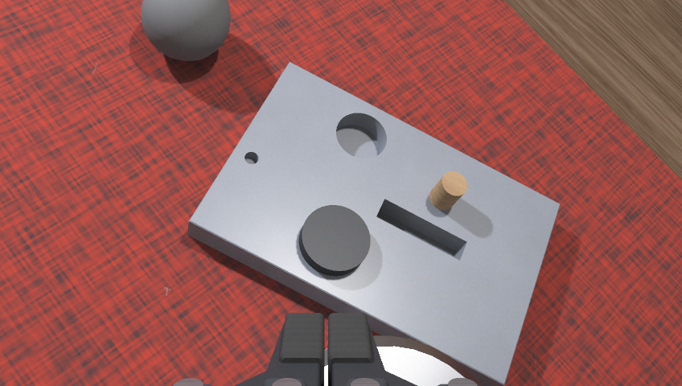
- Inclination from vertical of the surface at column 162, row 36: 13°
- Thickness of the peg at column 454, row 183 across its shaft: 1.3 cm
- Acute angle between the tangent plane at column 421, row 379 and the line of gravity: 90°
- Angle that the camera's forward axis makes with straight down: 29°
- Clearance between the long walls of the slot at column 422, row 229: 1.1 cm
